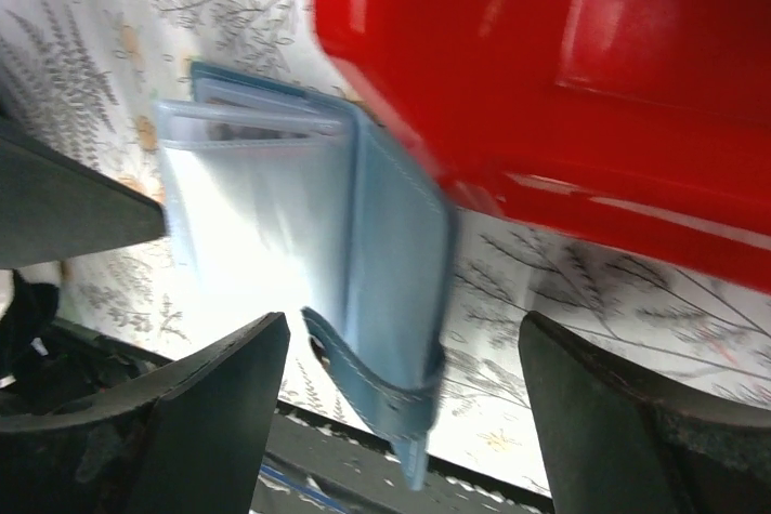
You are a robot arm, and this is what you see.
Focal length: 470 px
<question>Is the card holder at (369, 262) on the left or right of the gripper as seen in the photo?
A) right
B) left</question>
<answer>B</answer>
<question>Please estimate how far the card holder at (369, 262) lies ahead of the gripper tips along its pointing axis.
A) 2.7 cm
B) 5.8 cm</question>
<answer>A</answer>
